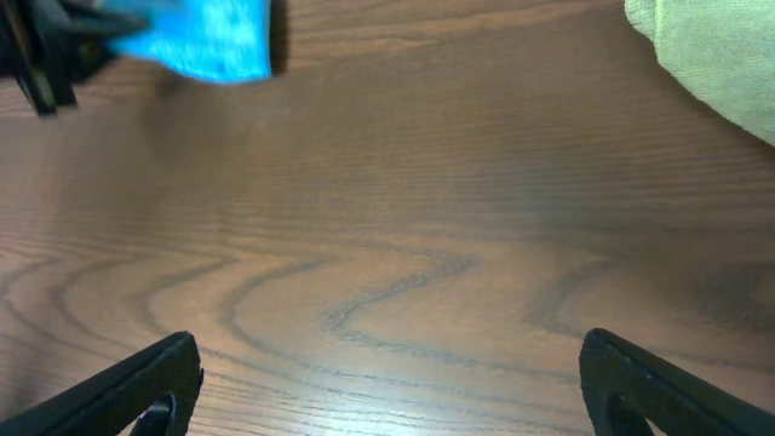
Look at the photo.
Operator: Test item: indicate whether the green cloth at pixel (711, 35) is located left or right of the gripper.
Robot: Right.
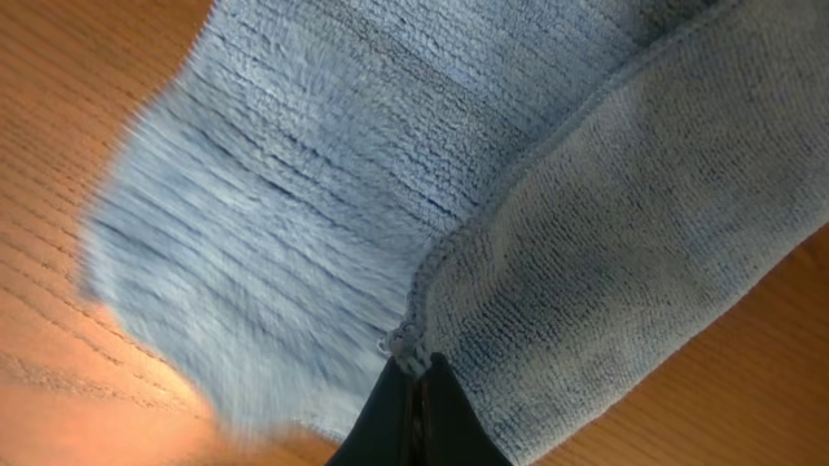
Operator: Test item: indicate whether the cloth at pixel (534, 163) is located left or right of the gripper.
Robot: Right.
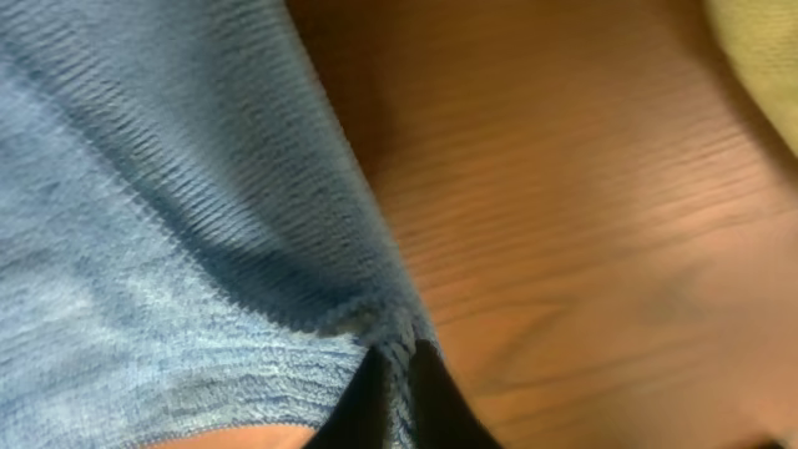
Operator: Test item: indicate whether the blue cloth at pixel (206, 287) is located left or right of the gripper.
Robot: Left.
